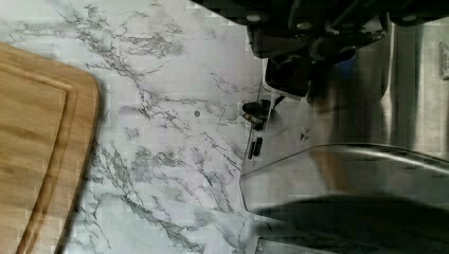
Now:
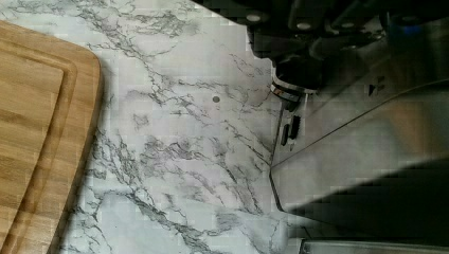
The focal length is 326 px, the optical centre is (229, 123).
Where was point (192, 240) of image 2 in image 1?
[174, 234]
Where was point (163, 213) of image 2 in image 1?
[151, 212]
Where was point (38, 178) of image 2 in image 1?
[47, 184]
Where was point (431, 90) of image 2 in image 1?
[336, 147]
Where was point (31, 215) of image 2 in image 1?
[43, 215]
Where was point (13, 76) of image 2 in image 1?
[23, 97]
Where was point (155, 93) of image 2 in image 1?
[144, 108]
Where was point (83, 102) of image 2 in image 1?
[83, 119]
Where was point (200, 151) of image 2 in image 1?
[182, 160]
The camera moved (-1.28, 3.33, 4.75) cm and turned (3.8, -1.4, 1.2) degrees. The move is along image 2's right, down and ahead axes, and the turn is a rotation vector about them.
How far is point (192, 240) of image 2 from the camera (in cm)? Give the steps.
In image 1: (174, 234)
Lens distortion: small
With the camera's turn undone = (174, 234) rotated by (-3.8, 1.4, -1.2) degrees = (183, 259)
Shift in y = 259 - 240 = 19 px
Pixels from centre = 259 - 123 = 136 px
Depth = (focal length × move down - pixels from centre × move ahead) / shift = (326 × 3.33 - 136 × 4.75) / 19 = (1085.58 - 646) / 19 = 439.58 / 19 = 23.1 cm
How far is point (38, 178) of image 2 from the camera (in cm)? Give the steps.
In image 1: (47, 184)
Lens distortion: small
With the camera's turn undone = (47, 184) rotated by (-3.8, 1.4, -1.2) degrees = (56, 209)
Shift in y = 209 - 178 = 31 px
Pixels from centre = 209 - 123 = 86 px
Depth = (focal length × move down - pixels from centre × move ahead) / shift = (326 × 3.33 - 86 × 4.75) / 31 = (1085.58 - 408.5) / 31 = 677.08 / 31 = 21.8 cm
